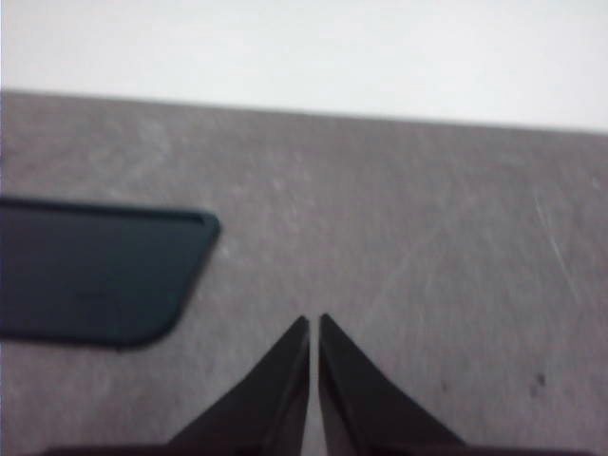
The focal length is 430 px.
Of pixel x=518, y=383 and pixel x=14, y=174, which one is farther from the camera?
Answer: pixel x=14, y=174
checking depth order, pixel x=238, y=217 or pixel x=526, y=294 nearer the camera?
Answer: pixel x=526, y=294
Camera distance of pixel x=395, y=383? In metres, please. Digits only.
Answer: 0.251
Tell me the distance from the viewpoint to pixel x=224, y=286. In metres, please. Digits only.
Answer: 0.317
